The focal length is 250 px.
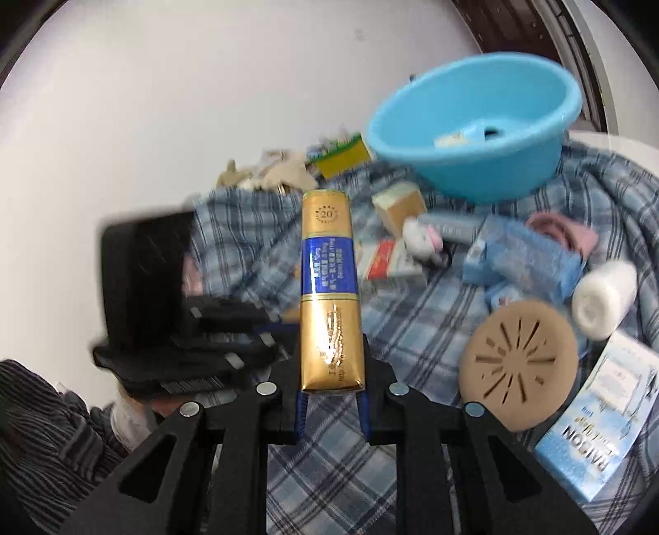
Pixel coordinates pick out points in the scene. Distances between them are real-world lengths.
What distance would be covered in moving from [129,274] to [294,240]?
30.9cm

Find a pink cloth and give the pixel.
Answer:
[564,233]

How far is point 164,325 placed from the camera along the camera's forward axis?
0.140 m

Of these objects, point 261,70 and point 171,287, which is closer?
point 171,287

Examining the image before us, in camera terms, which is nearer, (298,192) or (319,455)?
(319,455)

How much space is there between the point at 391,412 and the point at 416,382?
10.9 cm

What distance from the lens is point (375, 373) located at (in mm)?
88

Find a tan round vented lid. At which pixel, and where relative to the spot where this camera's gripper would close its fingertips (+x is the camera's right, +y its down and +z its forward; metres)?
(519,366), offset (0.106, 0.014, -0.024)

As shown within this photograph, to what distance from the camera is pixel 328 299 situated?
3.44 inches

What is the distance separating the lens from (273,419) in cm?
6.9

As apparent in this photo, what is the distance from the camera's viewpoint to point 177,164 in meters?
0.638

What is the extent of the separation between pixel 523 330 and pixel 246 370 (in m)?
0.159

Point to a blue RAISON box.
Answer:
[597,428]

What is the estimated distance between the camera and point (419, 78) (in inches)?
12.36

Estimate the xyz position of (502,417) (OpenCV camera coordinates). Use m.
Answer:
(0.094, 0.076, 0.096)

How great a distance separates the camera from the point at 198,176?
686 millimetres

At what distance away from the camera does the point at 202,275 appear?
45.3 cm

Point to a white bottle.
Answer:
[606,301]

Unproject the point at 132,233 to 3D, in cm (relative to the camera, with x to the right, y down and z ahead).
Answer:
(-9.8, -2.2, 9.8)

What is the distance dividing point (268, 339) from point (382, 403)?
0.091 metres

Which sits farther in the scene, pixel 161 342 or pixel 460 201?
pixel 460 201
